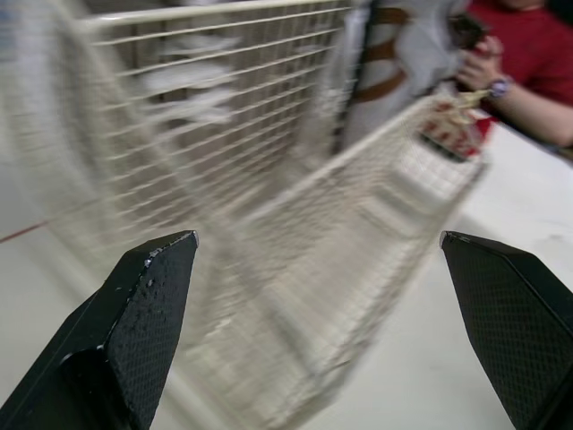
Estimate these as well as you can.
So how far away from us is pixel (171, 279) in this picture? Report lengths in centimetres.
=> 8 cm
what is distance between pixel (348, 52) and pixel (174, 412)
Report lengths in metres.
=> 0.25 m
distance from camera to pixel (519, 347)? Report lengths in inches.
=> 3 in
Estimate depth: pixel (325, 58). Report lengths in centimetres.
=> 24 cm
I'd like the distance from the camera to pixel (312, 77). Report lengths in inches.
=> 10 in
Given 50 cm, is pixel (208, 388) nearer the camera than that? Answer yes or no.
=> Yes
